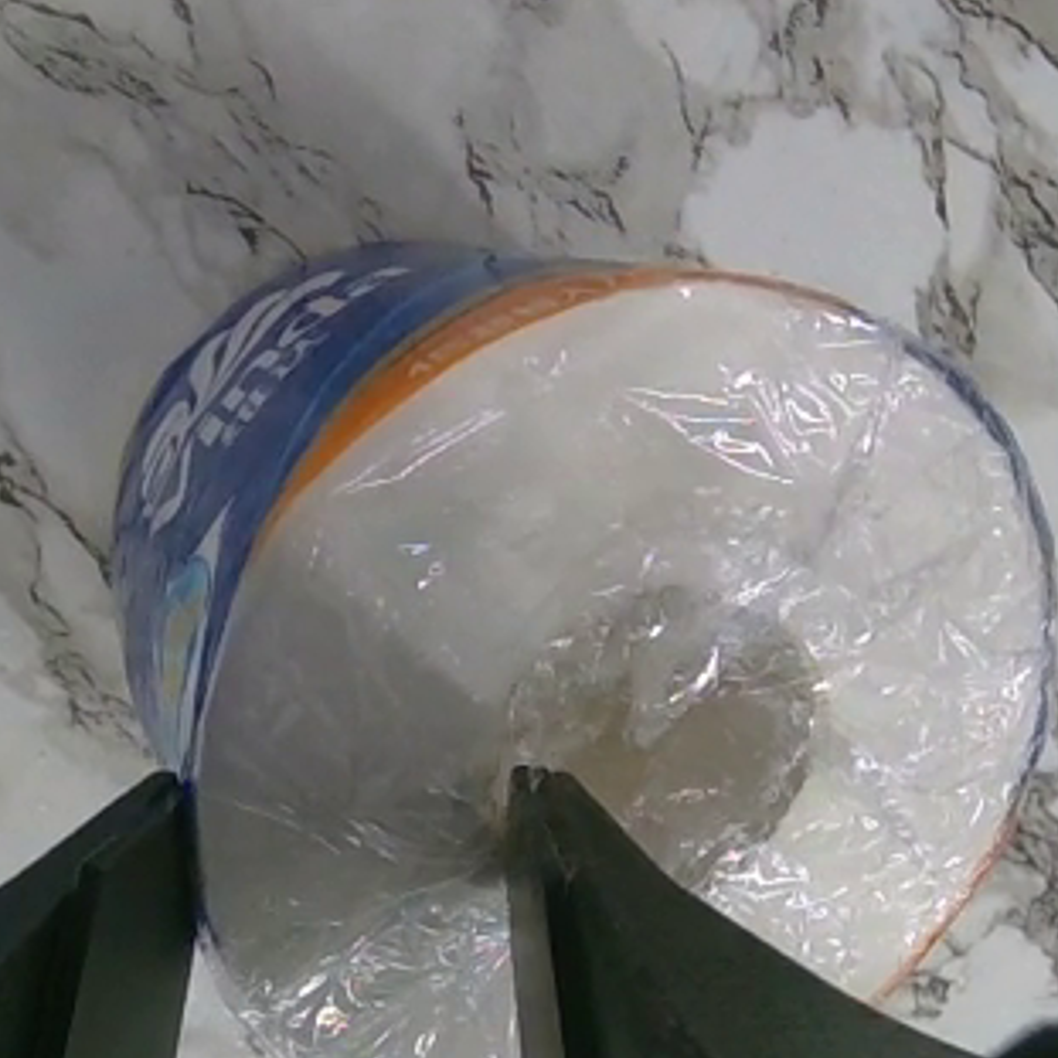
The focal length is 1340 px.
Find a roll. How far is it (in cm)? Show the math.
Position in the image: (685, 539)
Edge pixels: (182, 766), (1038, 517)
Span in the image = √((1038 − 182)² + (766 − 517)²) = 891 px
True span ≈ 9.5 cm
Distance = focal length × true span ÷ span in the image = 1340 × 9.5 ÷ 891 = 14.3 cm
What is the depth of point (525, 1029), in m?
0.119
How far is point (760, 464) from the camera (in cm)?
13.5
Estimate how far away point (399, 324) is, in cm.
13.4
